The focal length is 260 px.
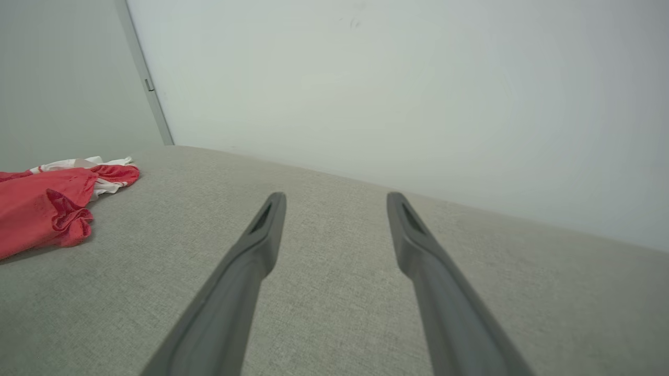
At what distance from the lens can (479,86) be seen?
446 millimetres

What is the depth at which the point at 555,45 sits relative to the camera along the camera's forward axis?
379 mm

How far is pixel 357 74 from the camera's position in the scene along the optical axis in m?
0.52

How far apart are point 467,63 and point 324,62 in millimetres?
274

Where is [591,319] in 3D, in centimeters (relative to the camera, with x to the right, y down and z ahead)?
(24.4, 12.7, 22.8)

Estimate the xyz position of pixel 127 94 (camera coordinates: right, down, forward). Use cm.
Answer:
(-60.0, -26.4, 72.3)

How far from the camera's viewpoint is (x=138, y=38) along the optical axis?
71.2 cm

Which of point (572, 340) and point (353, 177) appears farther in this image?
point (353, 177)

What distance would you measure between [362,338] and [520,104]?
45.8cm

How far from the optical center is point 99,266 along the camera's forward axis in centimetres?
27.9

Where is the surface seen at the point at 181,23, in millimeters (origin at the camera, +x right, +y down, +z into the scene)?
(-389, -414, 636)

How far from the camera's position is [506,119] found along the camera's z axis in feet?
1.48

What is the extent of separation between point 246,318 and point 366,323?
0.19 meters

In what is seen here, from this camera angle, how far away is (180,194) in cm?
40.3

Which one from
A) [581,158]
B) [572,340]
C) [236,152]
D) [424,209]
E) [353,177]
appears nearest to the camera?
[572,340]

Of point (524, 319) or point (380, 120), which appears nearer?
point (524, 319)

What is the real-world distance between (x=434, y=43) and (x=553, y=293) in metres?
0.41

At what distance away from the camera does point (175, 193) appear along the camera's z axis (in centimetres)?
40.3

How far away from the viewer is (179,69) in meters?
0.71

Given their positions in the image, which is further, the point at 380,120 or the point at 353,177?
the point at 353,177

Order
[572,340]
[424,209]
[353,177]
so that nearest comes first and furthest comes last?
[572,340] → [424,209] → [353,177]

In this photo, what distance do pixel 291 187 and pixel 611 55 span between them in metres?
0.53

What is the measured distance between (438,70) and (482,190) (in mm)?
257
